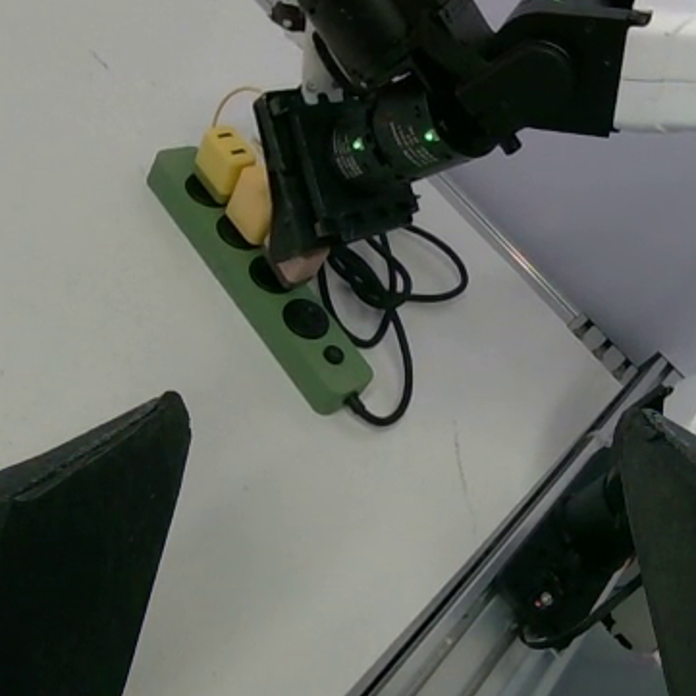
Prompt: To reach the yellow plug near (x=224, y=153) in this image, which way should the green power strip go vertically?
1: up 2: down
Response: 1: up

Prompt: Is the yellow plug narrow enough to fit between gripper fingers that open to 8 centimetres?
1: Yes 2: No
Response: 1: Yes

